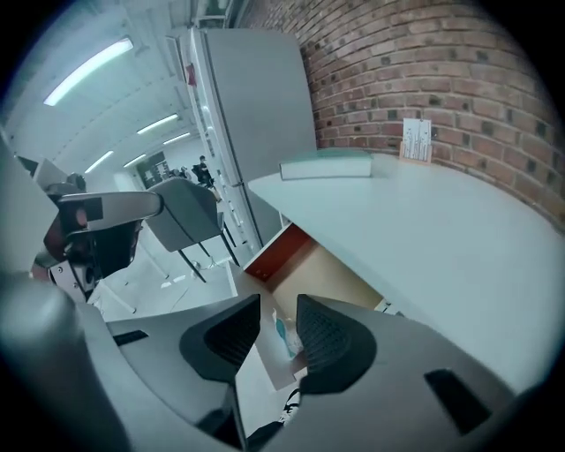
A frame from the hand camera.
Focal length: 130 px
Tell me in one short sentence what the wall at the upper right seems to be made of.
The wall seems to be made of reddish-brown bricks.
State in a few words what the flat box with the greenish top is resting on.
the white tabletop
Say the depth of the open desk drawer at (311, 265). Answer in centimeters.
roughly 36.5cm
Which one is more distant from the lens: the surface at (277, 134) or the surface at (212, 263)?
the surface at (212, 263)
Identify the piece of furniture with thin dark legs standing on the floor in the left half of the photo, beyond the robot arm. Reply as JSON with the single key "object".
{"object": "chair"}
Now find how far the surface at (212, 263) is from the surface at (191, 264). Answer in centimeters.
roughly 29.3cm
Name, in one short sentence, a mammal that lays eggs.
The platypus is a mammal that lays eggs.
